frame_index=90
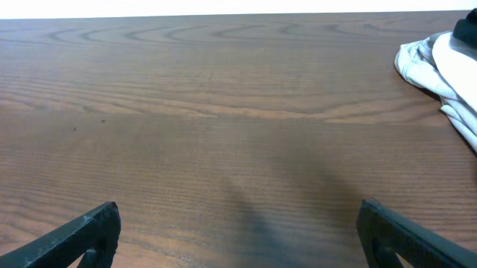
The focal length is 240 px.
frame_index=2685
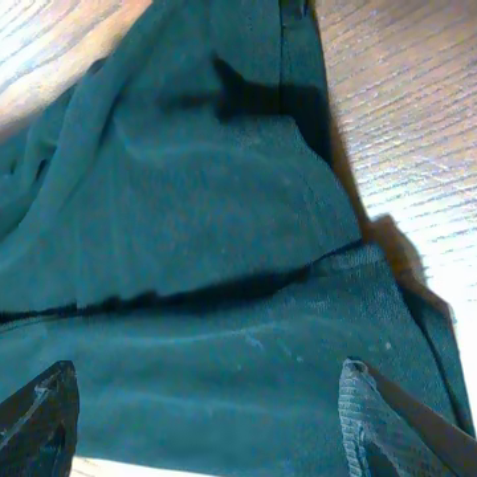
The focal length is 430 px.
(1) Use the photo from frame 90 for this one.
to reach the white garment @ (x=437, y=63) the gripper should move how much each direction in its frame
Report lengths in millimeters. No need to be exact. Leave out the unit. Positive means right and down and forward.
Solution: +265, -23, +257
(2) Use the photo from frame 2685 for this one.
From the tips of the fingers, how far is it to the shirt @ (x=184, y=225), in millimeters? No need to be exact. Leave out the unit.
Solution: 137
